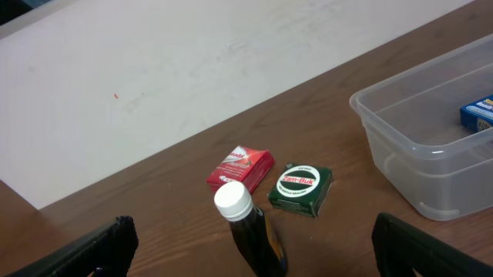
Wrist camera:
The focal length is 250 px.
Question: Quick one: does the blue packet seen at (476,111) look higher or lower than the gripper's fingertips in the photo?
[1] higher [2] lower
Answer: 1

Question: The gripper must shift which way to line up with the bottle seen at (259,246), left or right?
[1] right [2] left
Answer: 1

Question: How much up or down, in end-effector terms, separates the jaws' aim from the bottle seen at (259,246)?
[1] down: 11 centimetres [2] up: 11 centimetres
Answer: 1

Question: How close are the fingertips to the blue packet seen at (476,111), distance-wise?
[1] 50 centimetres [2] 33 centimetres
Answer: 2

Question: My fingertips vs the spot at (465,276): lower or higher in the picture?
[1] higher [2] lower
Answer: 1

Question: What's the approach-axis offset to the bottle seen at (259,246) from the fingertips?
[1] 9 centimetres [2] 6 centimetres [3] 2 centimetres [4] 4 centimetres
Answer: 1

